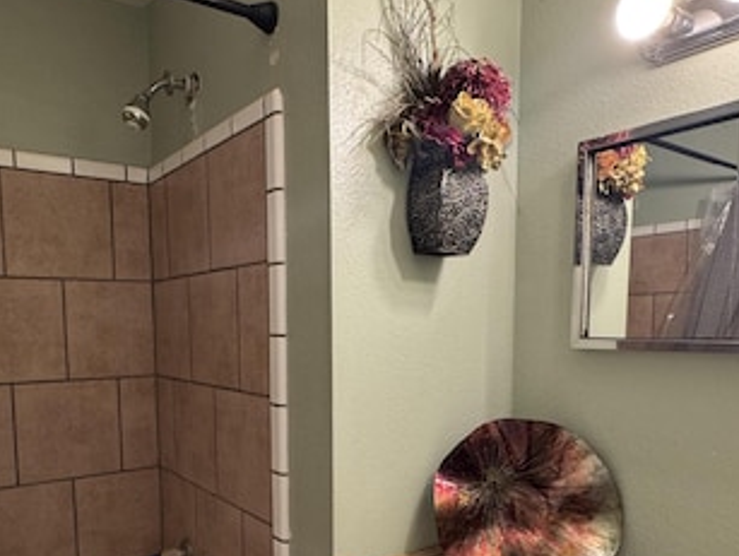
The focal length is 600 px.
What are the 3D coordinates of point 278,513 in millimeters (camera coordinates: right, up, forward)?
(-197, -506, 1201)

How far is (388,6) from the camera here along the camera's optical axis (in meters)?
1.27

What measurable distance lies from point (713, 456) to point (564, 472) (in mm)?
273

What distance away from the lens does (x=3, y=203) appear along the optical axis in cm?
160

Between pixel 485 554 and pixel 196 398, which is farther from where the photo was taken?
pixel 196 398

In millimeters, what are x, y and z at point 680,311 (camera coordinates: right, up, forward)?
(561, -76, 1151)

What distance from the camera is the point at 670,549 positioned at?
1.11 meters

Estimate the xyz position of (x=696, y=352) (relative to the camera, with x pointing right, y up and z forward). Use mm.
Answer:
(581, -147, 1117)

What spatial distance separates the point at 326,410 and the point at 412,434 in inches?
8.5

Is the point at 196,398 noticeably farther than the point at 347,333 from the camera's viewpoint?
Yes

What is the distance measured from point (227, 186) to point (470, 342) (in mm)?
659

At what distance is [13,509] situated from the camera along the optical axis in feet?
4.96

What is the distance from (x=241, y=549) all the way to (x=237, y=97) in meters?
1.04

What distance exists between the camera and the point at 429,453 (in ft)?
4.11

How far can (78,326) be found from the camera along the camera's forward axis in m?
1.67

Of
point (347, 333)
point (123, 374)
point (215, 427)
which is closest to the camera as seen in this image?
point (347, 333)

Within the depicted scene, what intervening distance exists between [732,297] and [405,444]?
24.9 inches

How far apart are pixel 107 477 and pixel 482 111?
1.41 meters

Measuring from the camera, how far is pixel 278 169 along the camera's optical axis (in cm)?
126

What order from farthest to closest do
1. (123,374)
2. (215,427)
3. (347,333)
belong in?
(123,374), (215,427), (347,333)

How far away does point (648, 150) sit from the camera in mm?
1241

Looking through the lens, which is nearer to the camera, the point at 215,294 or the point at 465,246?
the point at 465,246
